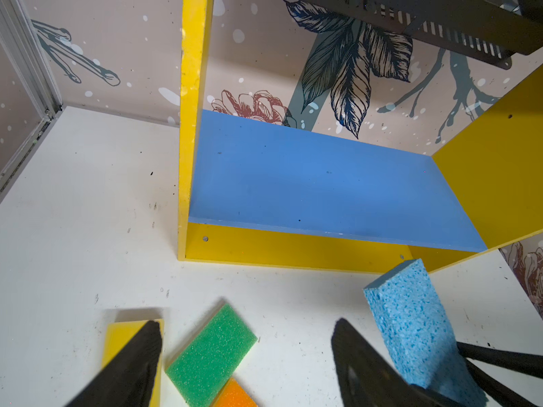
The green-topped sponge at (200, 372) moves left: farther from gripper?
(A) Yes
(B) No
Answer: A
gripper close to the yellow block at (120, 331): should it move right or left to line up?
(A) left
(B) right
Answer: A
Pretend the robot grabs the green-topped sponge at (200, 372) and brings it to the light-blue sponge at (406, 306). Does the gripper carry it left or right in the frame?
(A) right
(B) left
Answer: A
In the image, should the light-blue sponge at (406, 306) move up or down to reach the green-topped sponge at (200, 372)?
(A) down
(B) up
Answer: A
